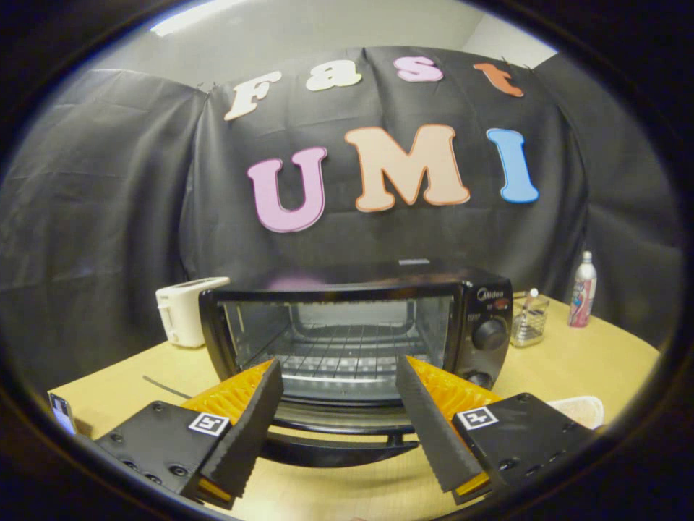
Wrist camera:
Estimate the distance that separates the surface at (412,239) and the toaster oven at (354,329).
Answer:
36.4 cm.
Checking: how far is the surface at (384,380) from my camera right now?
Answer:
27.6 cm.
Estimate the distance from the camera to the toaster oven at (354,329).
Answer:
43.9 cm.
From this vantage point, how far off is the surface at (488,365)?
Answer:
19.2 cm.
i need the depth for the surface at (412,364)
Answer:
13.1 cm.
